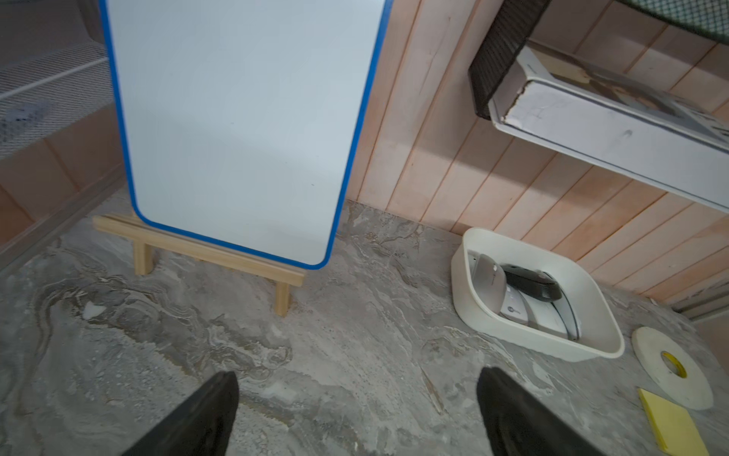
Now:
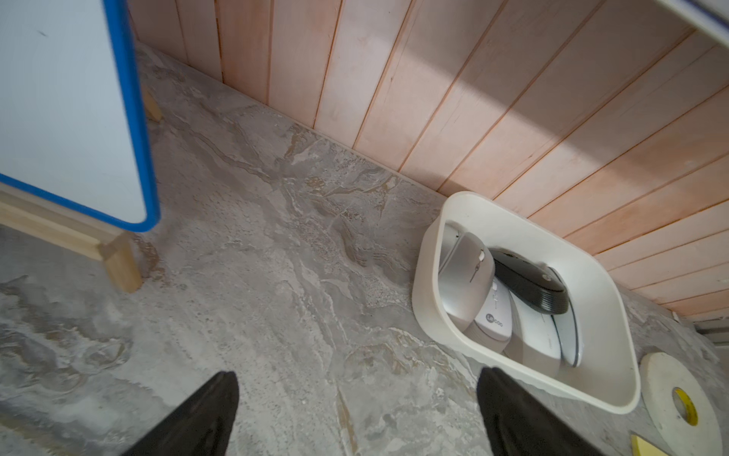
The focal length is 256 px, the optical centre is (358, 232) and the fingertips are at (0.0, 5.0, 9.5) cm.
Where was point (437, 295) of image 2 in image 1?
[476, 296]
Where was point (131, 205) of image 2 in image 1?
[319, 253]
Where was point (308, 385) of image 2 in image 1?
[402, 367]
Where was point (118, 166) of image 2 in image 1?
[318, 235]
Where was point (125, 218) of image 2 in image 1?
[310, 262]
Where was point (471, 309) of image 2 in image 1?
[496, 303]
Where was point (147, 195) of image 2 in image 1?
[329, 247]
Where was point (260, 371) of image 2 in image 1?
[370, 360]
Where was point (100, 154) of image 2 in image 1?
[315, 230]
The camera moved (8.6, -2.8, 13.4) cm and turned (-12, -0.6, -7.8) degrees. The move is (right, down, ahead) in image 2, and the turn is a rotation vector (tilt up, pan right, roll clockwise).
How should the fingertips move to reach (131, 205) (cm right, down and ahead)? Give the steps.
In image 1: (319, 253)
Lens distortion: small
Corrected for the turn = (319, 253) rotated by (12, 0.6, 7.8) degrees = (323, 194)
Parallax in x = 323 − 131 = 192 px
Pixels from centre = 323 − 358 = -35 px
Depth = (focal length × move right − pixels from centre × move ahead) ÷ parallax = (256 × 8.6 − (-35) × 13.4) ÷ 192 = (2201.6 − (-469)) ÷ 192 = 2670.6 ÷ 192 = 13.9 cm
Right of the camera = (x − centre x) × depth ÷ focal length = (131 − 358) × 13.9 ÷ 256 = -12.3 cm
Down from the camera = (y − centre y) × depth ÷ focal length = (205 − 232) × 13.9 ÷ 256 = -1.5 cm
Offset = (right, down, depth) − fingertips = (-12.3, -1.5, 13.9) − (0.0, 5.0, 9.5) = (-12.3, -6.5, 4.4) cm
Between the fingers? no
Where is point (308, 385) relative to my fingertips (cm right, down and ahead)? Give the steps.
In image 1: (402, 367)
Lens distortion: small
Corrected for the turn = (402, 367) rotated by (12, 0.6, 7.8) degrees = (387, 309)
Parallax in x = 387 − 308 = 79 px
Pixels from centre = 387 − 358 = 29 px
Depth = (focal length × move right − pixels from centre × move ahead) ÷ parallax = (256 × 8.6 − 29 × 13.4) ÷ 79 = (2201.6 − 388.6) ÷ 79 = 1813 ÷ 79 = 22.9 cm
Right of the camera ≈ -4.4 cm
Down from the camera ≈ 12.8 cm
Offset = (right, down, depth) − fingertips = (-4.4, 12.8, 22.9) − (0.0, 5.0, 9.5) = (-4.4, 7.8, 13.4) cm
Between the fingers? no
